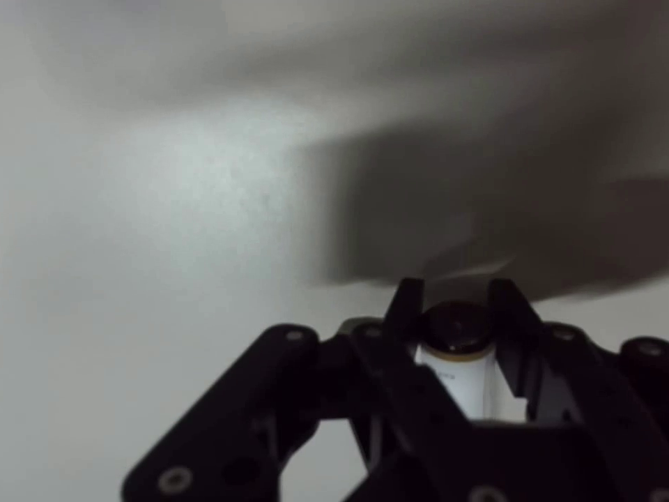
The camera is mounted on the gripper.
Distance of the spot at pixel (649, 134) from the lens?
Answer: 143 mm.
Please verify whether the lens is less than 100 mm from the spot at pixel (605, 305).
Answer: No.
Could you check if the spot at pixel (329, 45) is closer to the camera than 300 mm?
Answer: Yes.
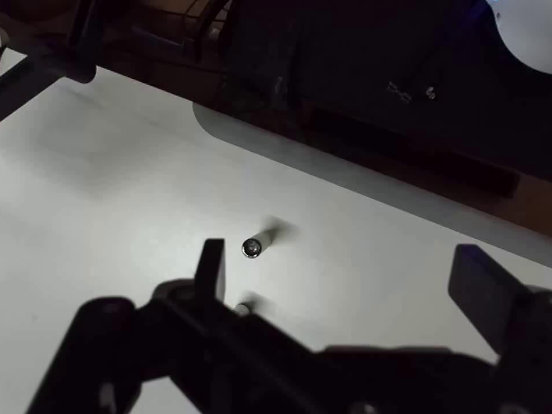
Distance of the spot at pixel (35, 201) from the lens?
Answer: 643 mm.
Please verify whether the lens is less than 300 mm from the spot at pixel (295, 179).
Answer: No.
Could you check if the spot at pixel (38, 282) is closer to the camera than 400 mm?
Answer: No.
